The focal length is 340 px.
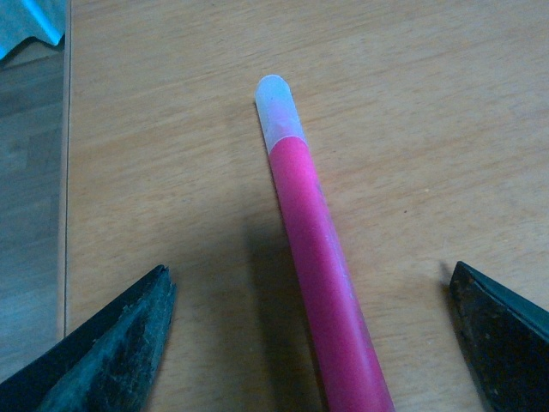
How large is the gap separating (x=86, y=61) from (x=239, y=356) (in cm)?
17.5

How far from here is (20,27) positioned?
96.5cm

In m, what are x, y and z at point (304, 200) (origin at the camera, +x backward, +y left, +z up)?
(-0.111, -0.010, 0.003)

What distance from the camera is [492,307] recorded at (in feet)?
0.27

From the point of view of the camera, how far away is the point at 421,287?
4.19 inches

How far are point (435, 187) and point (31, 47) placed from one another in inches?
50.58

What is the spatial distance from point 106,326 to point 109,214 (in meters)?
0.07

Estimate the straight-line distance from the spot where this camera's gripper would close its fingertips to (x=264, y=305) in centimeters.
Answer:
1.6

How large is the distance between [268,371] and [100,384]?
4.7cm

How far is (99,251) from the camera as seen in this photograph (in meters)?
0.12

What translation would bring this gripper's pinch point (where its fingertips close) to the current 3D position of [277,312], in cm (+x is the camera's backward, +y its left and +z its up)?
(-0.6, 0.8, -1.0)

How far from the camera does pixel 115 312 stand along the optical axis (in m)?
0.08

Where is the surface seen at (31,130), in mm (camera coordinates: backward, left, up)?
(-878, 629, 208)

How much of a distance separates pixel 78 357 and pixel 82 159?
0.350 ft

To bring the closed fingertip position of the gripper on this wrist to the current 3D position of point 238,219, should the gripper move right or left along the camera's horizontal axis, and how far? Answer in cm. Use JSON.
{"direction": "left", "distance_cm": 2.2}

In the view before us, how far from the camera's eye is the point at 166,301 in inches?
3.98

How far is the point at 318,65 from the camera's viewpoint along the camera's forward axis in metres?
0.16

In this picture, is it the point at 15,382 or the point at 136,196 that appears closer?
the point at 15,382

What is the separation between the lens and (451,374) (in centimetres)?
9.4

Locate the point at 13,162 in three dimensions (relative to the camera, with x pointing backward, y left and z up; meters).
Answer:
(-0.836, 0.643, 0.119)

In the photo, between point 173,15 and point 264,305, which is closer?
point 264,305

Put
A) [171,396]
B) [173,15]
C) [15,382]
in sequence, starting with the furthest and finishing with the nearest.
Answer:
[173,15] > [171,396] > [15,382]

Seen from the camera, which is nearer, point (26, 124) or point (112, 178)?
point (112, 178)

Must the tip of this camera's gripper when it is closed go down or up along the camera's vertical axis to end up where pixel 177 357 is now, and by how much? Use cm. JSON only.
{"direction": "down", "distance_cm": 2.3}

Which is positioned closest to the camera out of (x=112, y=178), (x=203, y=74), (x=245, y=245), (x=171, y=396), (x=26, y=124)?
(x=171, y=396)

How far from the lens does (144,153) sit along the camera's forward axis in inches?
5.71

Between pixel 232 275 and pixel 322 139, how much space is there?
66 millimetres
